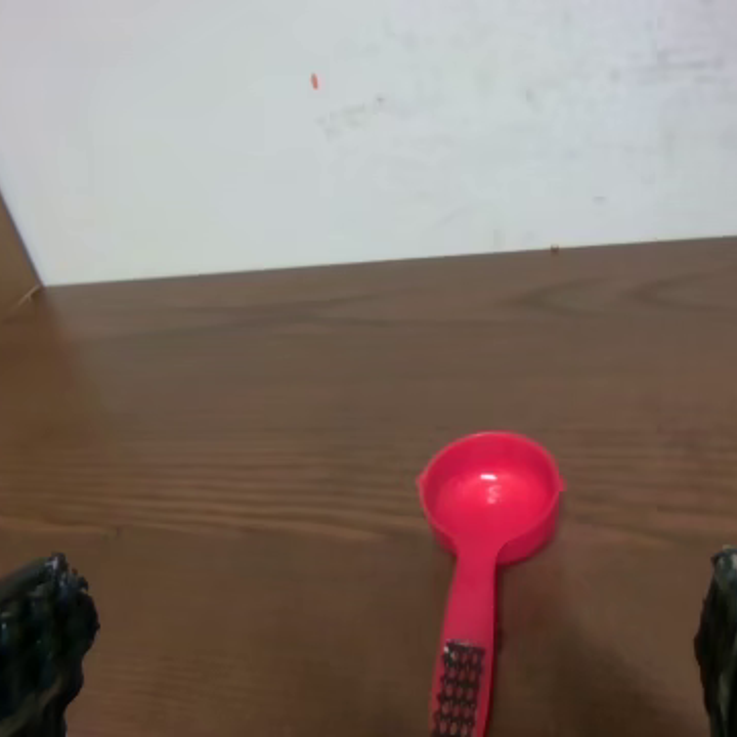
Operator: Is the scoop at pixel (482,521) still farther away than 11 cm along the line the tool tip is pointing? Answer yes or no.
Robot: Yes
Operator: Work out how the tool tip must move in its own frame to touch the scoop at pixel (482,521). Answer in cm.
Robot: Right by 3.9 cm, down by 13.3 cm, forward by 18.3 cm
